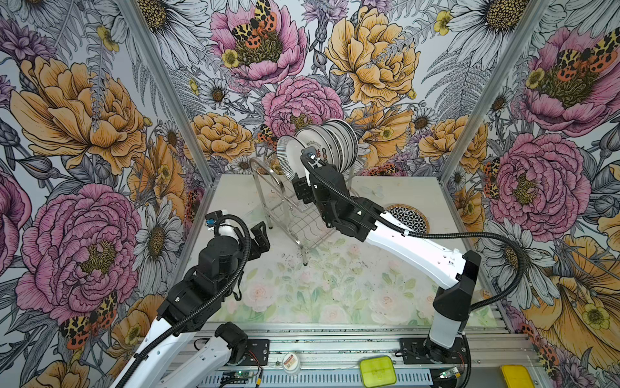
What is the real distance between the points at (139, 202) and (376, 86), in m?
0.914
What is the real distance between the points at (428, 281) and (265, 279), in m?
0.602
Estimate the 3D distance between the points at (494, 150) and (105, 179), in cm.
127.7
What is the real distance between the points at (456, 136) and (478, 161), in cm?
15.3
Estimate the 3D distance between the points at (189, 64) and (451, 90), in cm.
96.8
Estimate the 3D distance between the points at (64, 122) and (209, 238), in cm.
59.7
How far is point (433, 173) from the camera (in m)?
1.279
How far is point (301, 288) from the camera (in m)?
0.887
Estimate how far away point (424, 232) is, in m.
1.001
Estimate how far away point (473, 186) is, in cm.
105.1
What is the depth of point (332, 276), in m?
0.915
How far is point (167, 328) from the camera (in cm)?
42.4
